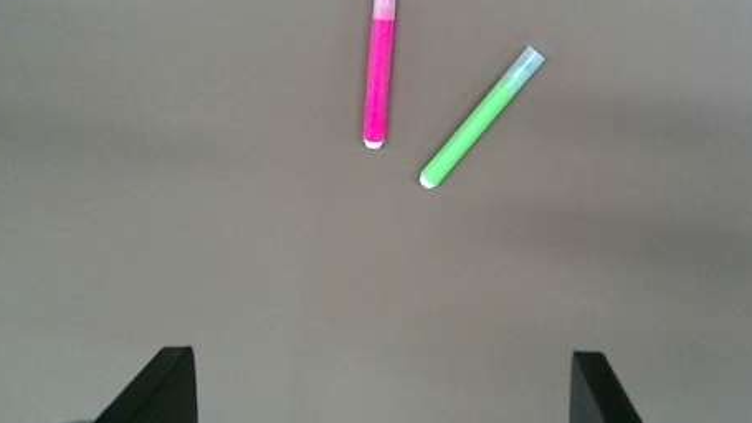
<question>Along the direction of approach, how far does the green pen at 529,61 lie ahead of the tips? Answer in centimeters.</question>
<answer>Roughly 31.0 centimeters.</answer>
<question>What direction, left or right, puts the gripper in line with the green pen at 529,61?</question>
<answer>Right for the green pen at 529,61.</answer>
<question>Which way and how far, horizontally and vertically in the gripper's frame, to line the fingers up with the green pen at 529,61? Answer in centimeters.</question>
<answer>Move the gripper 8.4 centimeters right and 7.7 centimeters up.</answer>
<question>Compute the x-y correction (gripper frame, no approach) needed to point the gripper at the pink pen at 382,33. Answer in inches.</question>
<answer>Aligning the claw with the pink pen at 382,33 in the gripper's frame takes 0.9 inches left and 3.8 inches up.</answer>
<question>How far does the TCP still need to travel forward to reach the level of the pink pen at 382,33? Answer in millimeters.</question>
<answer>The pink pen at 382,33: 310 millimeters.</answer>
